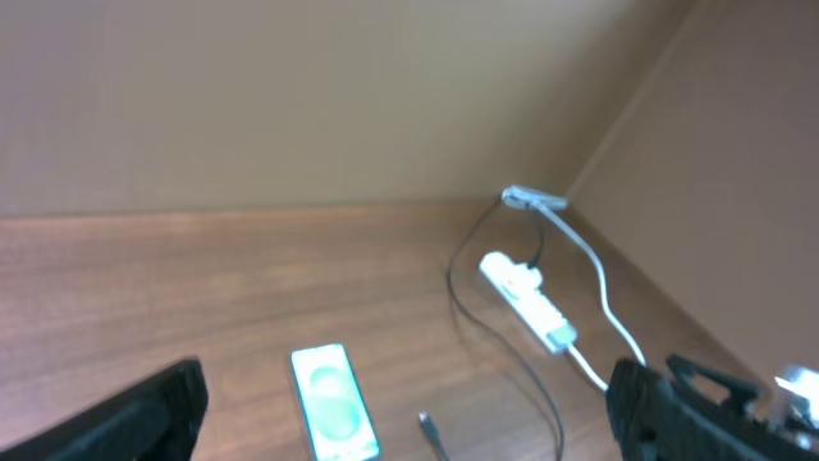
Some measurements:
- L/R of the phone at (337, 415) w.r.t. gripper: Left.
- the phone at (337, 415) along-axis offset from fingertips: 25.7 centimetres.
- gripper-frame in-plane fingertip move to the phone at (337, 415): Left: 8.2 centimetres; down: 31.9 centimetres.
